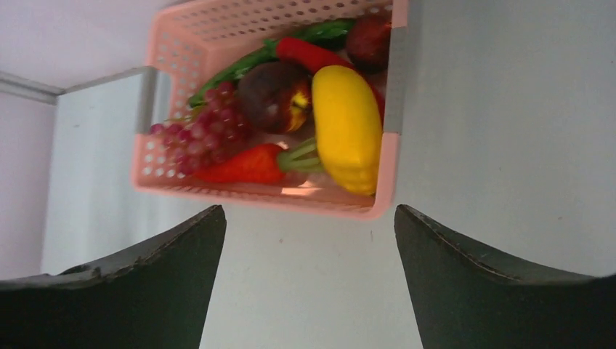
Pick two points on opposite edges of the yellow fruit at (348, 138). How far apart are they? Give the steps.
True span ≈ 11.1 cm
Edge pixels: (342, 66), (354, 192)
Apparent span = √((354 − 342)² + (192 − 66)²) = 127 px
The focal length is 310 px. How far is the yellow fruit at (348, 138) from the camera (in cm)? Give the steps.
Depth = focal length × true span ÷ apparent span = 310 × 11.1 ÷ 127 = 27.1 cm
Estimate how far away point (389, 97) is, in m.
0.23
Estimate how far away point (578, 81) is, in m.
0.24
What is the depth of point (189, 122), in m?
0.36
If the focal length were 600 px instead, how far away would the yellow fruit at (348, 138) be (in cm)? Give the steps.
Depth = focal length × true span ÷ apparent span = 600 × 11.1 ÷ 127 = 52.4 cm
